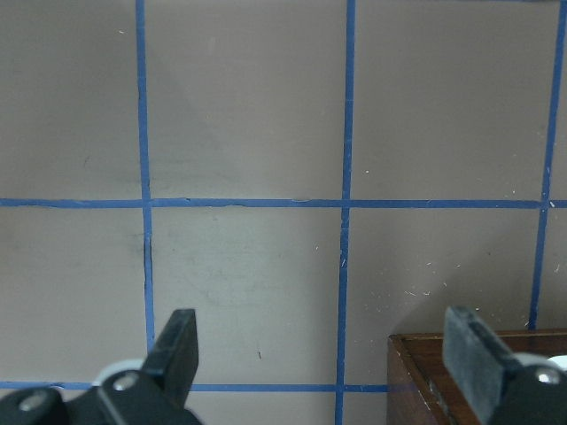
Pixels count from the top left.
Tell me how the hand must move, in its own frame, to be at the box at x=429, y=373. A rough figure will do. 0.13 meters right, 0.18 meters down and 0.24 meters forward
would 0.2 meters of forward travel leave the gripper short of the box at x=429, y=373 Yes
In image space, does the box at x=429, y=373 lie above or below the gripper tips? Below
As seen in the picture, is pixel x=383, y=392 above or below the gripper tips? Below
